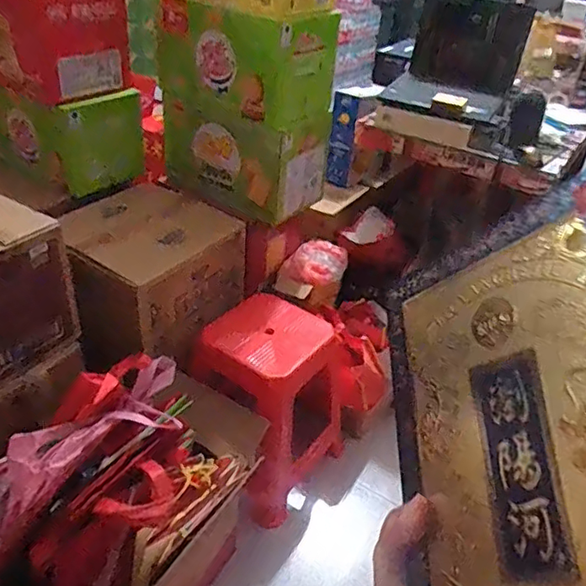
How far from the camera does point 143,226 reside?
1406mm

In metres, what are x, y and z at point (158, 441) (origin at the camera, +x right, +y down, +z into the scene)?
(-0.241, 0.267, 0.996)

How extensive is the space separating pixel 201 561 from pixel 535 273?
1.159 metres

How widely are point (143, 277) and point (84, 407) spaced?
1.544 feet

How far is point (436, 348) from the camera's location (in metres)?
0.345

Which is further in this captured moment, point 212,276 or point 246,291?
point 246,291

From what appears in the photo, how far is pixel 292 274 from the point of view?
1.751 meters

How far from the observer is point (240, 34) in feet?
4.299

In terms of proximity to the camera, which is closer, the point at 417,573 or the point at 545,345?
the point at 545,345

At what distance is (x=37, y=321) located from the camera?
102.9cm

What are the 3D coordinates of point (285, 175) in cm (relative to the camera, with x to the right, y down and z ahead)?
(-2.2, -31.8, 150.2)

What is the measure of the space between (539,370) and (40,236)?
3.016 ft

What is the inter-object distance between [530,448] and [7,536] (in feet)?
3.139

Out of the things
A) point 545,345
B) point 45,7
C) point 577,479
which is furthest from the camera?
point 45,7

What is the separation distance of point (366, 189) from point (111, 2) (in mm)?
1044

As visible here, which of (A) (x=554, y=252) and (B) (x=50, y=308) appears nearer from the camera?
(A) (x=554, y=252)

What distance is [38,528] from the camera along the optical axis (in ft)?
3.028

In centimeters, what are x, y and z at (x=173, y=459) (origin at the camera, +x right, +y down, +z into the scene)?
(-23.5, 32.8, 109.2)

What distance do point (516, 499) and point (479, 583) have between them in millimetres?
49

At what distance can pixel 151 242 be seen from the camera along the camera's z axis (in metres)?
1.403

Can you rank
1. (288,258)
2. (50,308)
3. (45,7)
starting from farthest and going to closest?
(288,258) > (45,7) > (50,308)

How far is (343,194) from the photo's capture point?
2.091 meters

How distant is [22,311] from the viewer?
0.993 meters
